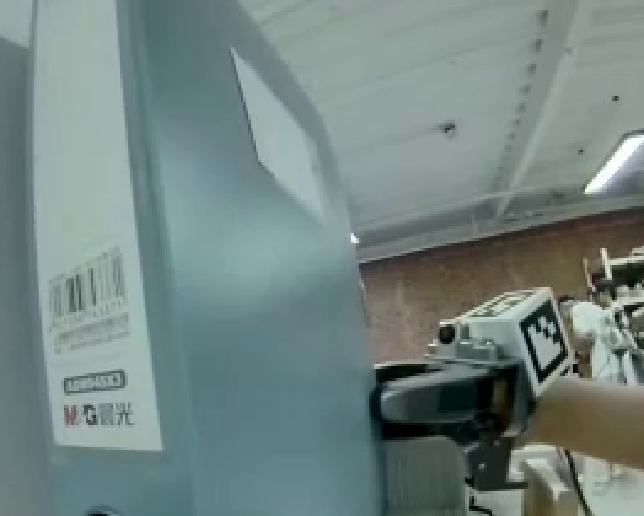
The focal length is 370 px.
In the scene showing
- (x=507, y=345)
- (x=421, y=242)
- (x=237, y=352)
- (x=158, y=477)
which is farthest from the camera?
(x=421, y=242)

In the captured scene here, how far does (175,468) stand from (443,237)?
18.454 ft

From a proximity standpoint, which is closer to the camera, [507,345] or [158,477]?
[158,477]

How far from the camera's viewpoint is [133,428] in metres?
0.06

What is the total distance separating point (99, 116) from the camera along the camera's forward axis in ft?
0.27

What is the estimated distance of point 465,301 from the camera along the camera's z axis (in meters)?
5.36

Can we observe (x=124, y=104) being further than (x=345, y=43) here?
No

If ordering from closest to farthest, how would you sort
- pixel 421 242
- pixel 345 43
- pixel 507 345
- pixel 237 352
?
pixel 237 352 → pixel 507 345 → pixel 345 43 → pixel 421 242

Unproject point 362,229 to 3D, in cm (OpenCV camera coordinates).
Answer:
(54.4, -38.0, 524.9)

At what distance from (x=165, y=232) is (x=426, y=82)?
112.72 inches

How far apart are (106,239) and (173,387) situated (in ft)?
0.12

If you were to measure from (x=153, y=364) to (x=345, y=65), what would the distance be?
2494 millimetres

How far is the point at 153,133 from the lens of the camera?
0.08 metres

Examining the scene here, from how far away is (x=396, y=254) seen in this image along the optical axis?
18.144ft

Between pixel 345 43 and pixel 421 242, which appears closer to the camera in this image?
pixel 345 43

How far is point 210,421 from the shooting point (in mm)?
69

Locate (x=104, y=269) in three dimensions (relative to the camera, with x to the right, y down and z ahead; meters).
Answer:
(-0.047, 0.001, 0.072)

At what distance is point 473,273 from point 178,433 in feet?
18.84

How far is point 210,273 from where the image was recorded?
8.4 cm

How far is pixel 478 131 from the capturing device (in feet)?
10.96

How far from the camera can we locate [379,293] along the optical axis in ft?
18.46

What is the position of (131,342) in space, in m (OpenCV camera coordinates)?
(-0.038, 0.016, 0.067)

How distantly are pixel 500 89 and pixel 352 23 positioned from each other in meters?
1.38
